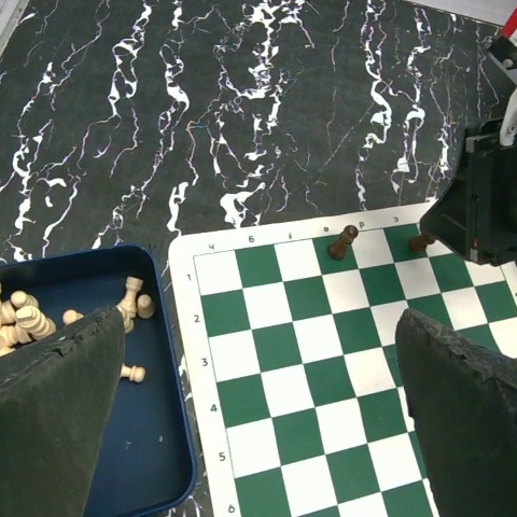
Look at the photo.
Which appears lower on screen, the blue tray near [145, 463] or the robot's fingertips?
The blue tray near [145, 463] is lower in the 2D image.

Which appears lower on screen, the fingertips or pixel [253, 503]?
Pixel [253, 503] is lower in the image.

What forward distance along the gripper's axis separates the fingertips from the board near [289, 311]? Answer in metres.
Still 0.145m.

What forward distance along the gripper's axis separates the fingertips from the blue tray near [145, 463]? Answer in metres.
Still 0.024m.

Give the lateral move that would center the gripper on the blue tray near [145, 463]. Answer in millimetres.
87mm left or so.

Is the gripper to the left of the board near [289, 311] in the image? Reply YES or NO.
YES.

